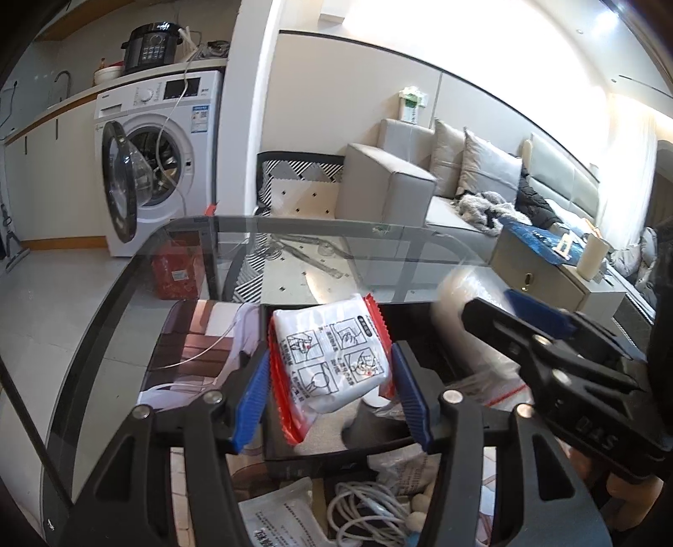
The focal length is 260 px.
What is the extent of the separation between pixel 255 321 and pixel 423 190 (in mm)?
803

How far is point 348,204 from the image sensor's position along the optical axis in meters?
1.364

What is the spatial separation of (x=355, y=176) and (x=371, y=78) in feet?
2.245

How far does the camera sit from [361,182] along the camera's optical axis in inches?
45.17

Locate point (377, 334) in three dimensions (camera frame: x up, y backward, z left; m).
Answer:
(-0.025, -0.117, -0.020)

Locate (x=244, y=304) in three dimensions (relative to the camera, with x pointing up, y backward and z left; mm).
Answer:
(-29, -294, 108)

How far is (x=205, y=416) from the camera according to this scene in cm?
6.4

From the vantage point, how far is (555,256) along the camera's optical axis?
1.874ft

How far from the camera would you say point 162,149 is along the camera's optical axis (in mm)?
782

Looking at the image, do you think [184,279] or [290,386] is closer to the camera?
[290,386]

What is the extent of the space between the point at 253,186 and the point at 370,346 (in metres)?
1.344

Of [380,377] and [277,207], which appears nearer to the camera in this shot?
[380,377]

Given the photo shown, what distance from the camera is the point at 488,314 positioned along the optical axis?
0.378ft

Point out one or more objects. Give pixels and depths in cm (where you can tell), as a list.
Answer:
- flat white sachet (278,522)
- black tray (404,316): 22.5 cm
- glass tabletop (421,253)
- grey sofa (421,185): 84.6 cm
- washing machine (164,164): 82.7 cm

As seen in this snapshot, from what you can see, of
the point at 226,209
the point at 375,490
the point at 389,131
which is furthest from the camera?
the point at 389,131

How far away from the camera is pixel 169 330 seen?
23.8cm

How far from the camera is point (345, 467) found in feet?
0.446

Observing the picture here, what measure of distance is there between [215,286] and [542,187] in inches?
93.74
